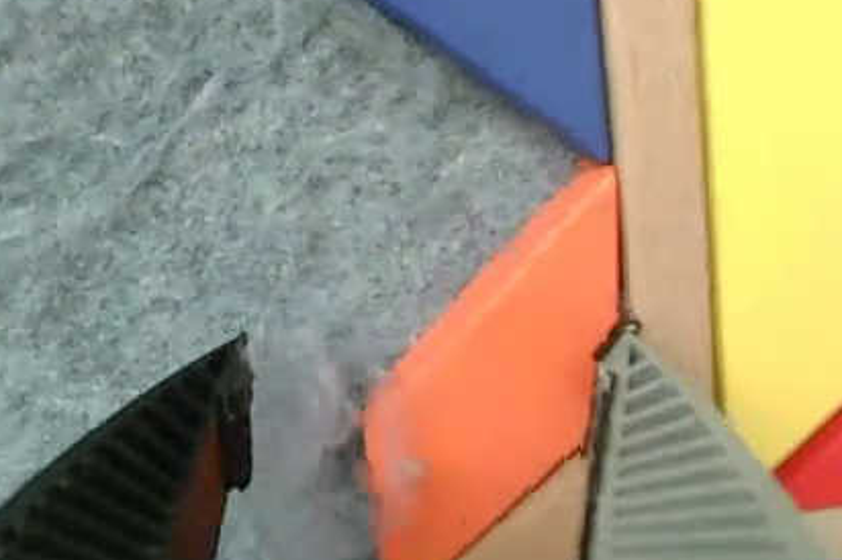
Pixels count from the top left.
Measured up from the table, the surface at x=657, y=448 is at 0.035m.
